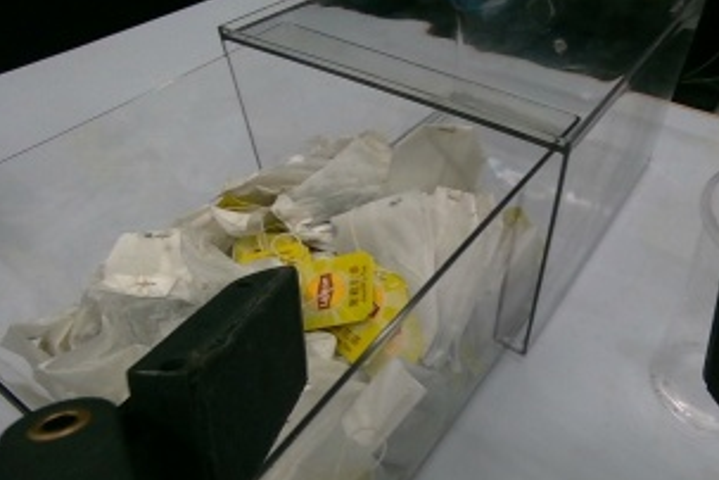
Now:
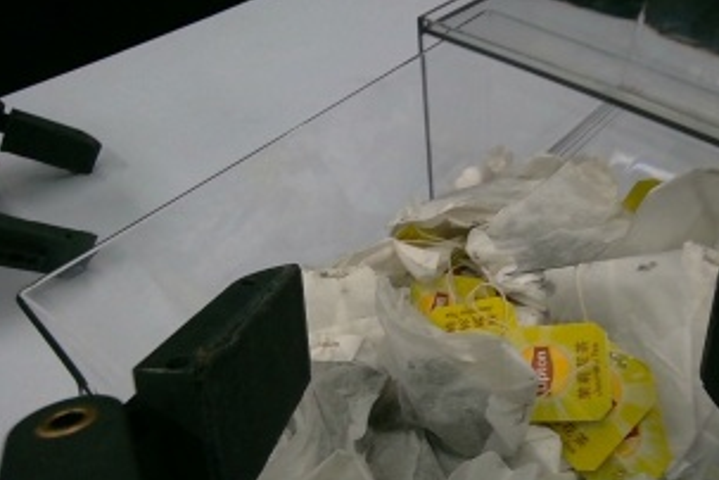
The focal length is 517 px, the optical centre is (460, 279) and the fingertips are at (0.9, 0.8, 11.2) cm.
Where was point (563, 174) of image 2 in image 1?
[352, 147]
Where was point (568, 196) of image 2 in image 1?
[357, 164]
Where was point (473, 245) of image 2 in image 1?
[277, 205]
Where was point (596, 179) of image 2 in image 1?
[375, 148]
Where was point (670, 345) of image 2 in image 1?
[416, 260]
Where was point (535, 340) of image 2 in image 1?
[320, 270]
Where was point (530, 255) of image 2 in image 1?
[321, 209]
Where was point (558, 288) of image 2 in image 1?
[339, 229]
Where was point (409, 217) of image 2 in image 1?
[225, 188]
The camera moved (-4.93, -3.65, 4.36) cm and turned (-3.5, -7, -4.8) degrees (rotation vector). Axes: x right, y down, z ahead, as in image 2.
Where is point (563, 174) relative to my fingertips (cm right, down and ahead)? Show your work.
In image 1: (352, 147)
Lens distortion: small
Corrected for the turn = (352, 147) rotated by (3.5, 7, 4.8) degrees = (428, 109)
Shift in x = 428 - 563 = -135 px
Pixels from centre = 428 - 460 = -32 px
Depth = (focal length * move right - pixels from centre * move ahead) / shift = (517 * (-4.93) - (-32) * 4.36) / (-135) = (-2548.81 - (-139.52)) / (-135) = -2409.29 / (-135) = 17.8 cm
Right of the camera = (x - centre x) * depth / focal length = (563 - 460) * 17.8 / 517 = 3.5 cm
Down from the camera = (y - centre y) * depth / focal length = (174 - 279) * 17.8 / 517 = -3.6 cm
Offset = (right, down, depth) - fingertips = (3.5, -3.6, 17.8) - (0.9, 0.8, 11.2) = (2.6, -4.4, 6.6) cm
Would closing now pinch that exact spot? no
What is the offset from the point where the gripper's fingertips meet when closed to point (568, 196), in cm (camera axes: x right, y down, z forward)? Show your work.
In image 1: (357, 164)
Lens distortion: small
Corrected for the turn = (357, 164) rotated by (3.5, 7, 4.8) degrees = (431, 127)
Shift in x = 431 - 568 = -137 px
Pixels from centre = 431 - 460 = -29 px
Depth = (focal length * move right - pixels from centre * move ahead) / shift = (517 * (-4.93) - (-29) * 4.36) / (-137) = (-2548.81 - (-126.44)) / (-137) = -2422.37 / (-137) = 17.7 cm
Right of the camera = (x - centre x) * depth / focal length = (568 - 460) * 17.7 / 517 = 3.7 cm
Down from the camera = (y - centre y) * depth / focal length = (196 - 279) * 17.7 / 517 = -2.8 cm
Offset = (right, down, depth) - fingertips = (3.7, -2.8, 17.7) - (0.9, 0.8, 11.2) = (2.8, -3.6, 6.5) cm
Would closing now pinch that exact spot? no
